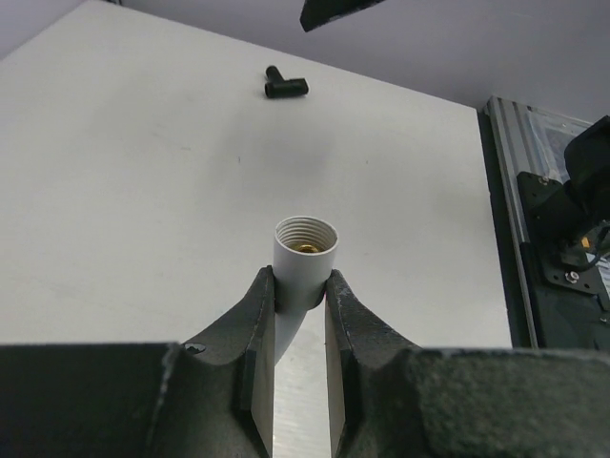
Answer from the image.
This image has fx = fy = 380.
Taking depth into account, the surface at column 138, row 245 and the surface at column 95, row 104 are 23.7 cm apart.
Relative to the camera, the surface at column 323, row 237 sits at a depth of 13.8 cm.
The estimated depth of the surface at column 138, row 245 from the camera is 37.6 cm.
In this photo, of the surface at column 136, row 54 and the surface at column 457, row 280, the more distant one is the surface at column 136, row 54.
